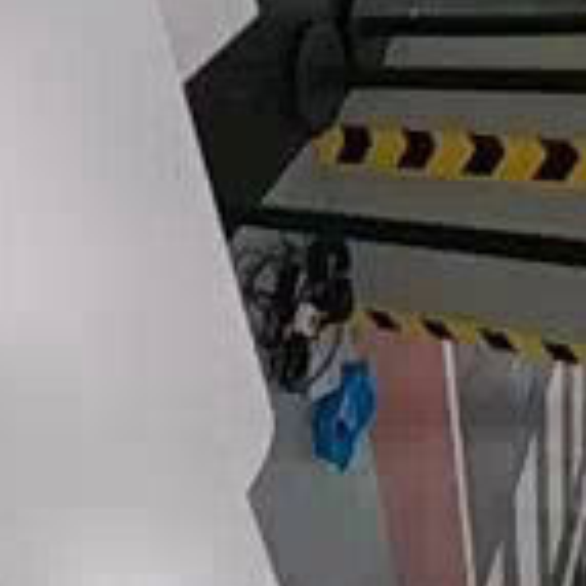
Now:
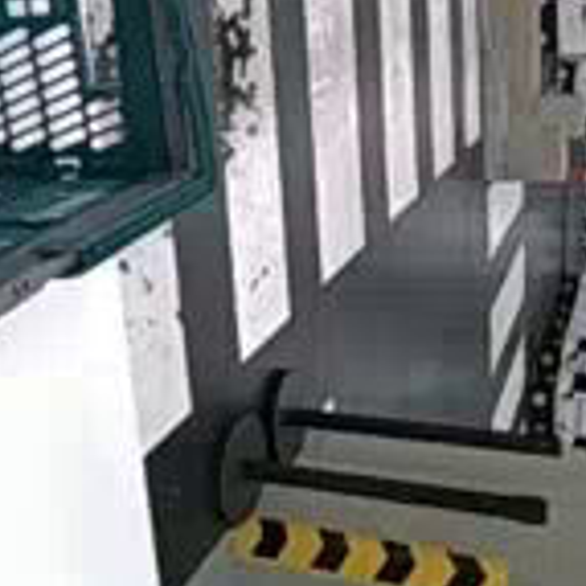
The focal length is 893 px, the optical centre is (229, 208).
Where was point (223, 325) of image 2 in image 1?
out of view
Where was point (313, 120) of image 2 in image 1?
out of view
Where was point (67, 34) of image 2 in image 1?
out of view
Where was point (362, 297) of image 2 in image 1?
out of view
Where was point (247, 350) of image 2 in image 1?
out of view
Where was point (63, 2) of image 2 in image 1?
out of view
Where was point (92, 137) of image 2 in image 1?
out of view
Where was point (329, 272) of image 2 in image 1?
out of view
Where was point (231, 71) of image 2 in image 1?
out of view
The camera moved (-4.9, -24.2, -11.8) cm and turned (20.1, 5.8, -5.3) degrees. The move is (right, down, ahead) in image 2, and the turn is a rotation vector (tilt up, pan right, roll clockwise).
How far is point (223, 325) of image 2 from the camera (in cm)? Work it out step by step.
Same point in image 1: out of view, so can't triangulate
Depth by eye ~ 257.6 cm
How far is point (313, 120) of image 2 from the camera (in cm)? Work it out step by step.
Same point in image 1: out of view, so can't triangulate
Depth by eye ~ 319.9 cm
